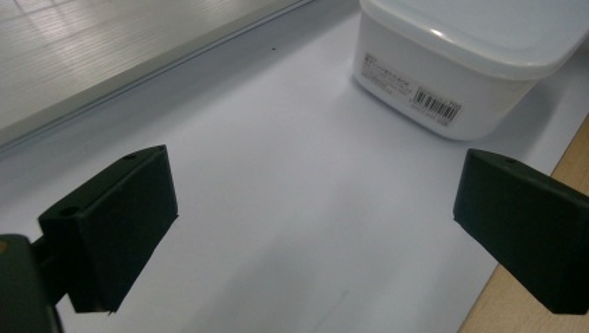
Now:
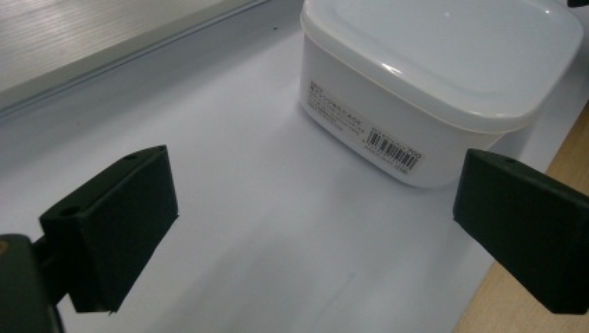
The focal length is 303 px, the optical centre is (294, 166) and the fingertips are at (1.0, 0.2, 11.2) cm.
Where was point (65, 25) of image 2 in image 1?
[77, 56]
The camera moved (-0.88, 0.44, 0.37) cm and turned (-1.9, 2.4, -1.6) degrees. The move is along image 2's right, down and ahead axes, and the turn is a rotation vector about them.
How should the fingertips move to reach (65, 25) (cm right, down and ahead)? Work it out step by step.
Same point in image 1: (77, 56)
Lens distortion: small
Without the rotation = (77, 56) rotated by (1.9, -2.4, 1.6) degrees = (58, 34)
Shift in y = 34 - 25 = 9 px, too small to triangulate
Estimated depth ≈ 19.6 cm
Right of the camera ≈ -15.0 cm
Down from the camera ≈ -9.3 cm
From the fingertips = (right, down, depth) - fingertips = (-15.0, -9.3, 19.6) - (1.0, 0.2, 11.2) = (-16.0, -9.5, 8.4) cm
Between the fingers? no
